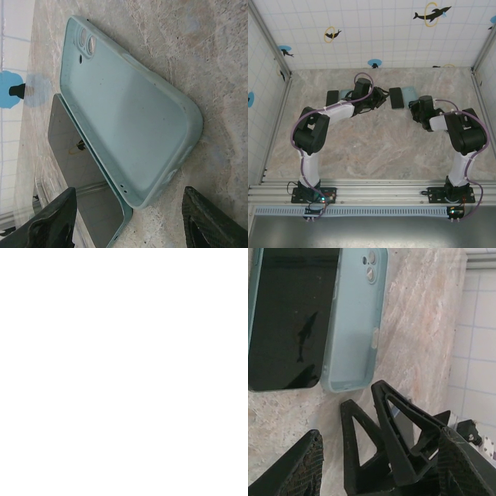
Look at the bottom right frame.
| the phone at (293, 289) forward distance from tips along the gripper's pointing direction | 12 centimeters |
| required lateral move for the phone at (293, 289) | left |
